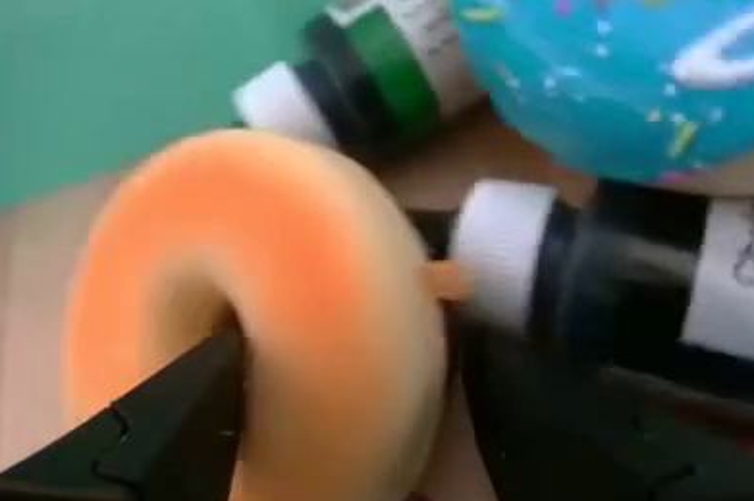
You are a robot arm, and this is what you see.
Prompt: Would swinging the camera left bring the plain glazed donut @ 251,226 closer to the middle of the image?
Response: Yes

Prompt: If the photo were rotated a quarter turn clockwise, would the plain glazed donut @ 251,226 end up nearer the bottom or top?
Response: Top

